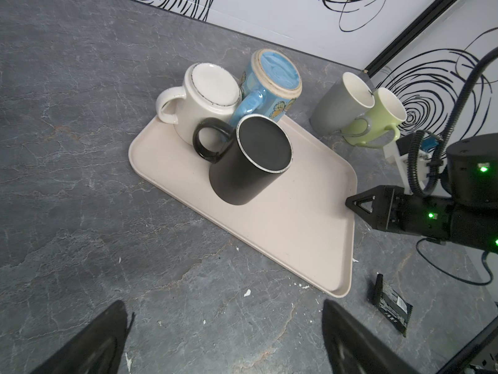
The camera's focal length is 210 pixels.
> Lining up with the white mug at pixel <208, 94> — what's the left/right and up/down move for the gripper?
left: 1.9 cm, up: 7.1 cm
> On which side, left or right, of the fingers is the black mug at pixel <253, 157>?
right
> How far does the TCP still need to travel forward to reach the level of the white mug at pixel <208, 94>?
about 23.3 cm
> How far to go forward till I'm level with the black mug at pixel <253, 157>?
about 17.0 cm
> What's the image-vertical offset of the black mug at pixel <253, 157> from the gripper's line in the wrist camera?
up: 1.1 cm
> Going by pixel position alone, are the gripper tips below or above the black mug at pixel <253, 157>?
below
